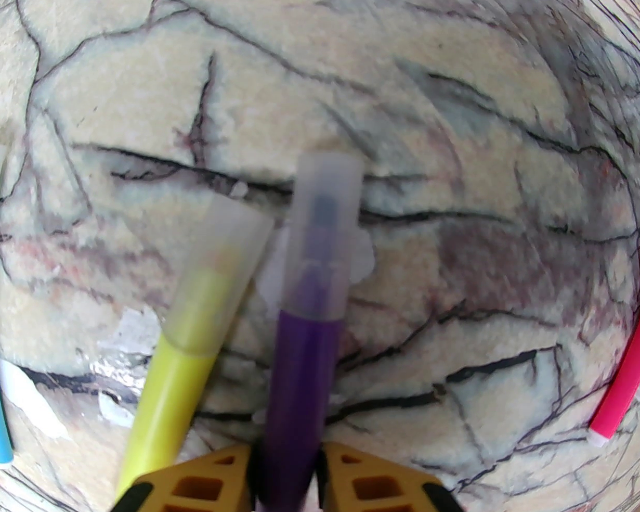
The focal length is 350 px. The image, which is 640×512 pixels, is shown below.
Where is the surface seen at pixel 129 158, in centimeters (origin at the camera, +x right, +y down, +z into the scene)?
(-4.9, -2.6, 7.9)

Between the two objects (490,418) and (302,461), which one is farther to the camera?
(490,418)

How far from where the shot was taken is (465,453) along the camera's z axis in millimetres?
98

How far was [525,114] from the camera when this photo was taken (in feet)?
0.288

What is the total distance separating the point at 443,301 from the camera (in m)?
0.091

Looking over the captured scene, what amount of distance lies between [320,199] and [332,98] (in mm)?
28

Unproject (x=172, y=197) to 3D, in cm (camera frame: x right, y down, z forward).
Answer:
(-3.7, -1.5, 8.2)

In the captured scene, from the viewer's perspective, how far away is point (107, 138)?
0.078 metres

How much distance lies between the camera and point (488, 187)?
0.089 metres

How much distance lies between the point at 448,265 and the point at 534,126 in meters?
0.055

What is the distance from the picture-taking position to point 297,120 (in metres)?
0.082

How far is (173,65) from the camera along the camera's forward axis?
0.078 meters

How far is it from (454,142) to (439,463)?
4.00 inches

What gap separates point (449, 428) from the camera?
0.096m

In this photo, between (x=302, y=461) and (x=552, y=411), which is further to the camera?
(x=552, y=411)

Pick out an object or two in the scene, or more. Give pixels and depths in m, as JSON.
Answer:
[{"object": "purple marker", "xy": [297, 382], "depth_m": 0.076}]

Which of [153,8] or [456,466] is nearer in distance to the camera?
[153,8]

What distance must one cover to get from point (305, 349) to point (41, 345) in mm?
86
